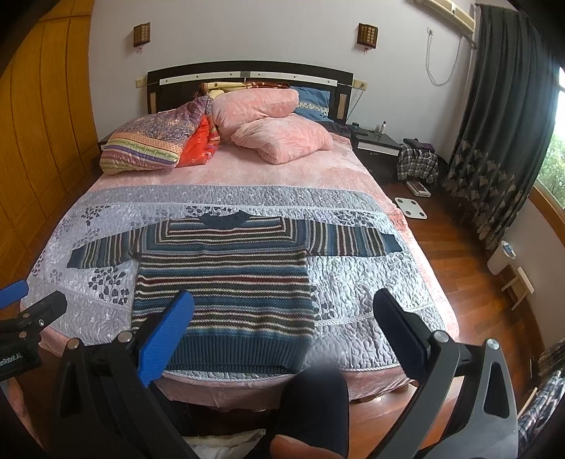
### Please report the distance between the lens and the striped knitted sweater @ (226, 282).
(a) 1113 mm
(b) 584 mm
b

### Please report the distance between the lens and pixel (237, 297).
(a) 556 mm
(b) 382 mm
a

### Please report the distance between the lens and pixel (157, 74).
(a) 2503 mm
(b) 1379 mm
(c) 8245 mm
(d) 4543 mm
b

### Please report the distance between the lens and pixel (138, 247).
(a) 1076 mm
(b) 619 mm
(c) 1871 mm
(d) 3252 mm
b

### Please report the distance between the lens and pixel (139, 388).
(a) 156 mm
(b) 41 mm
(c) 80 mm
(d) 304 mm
b

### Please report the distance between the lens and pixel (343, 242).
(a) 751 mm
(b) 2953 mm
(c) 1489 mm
a

